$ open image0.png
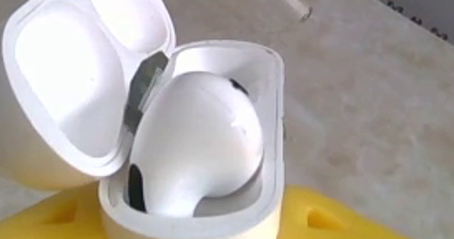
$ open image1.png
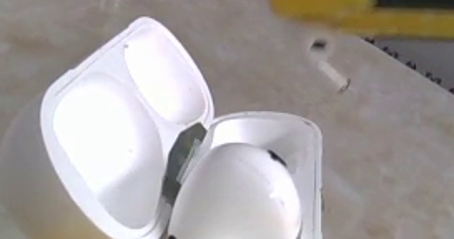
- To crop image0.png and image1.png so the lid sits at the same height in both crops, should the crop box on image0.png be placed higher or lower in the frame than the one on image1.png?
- higher
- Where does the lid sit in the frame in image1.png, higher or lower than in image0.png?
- lower
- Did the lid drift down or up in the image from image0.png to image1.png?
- down
